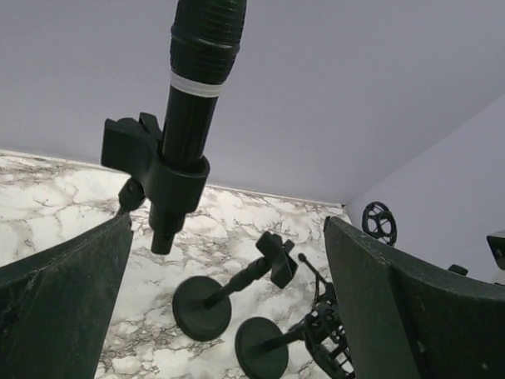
jaw tip to the mic clip located at <131, 141> distance:
6 in
camera range to the microphone located at <206, 31>:
8 in
lateral correction for the microphone located at <206, 31>:
left
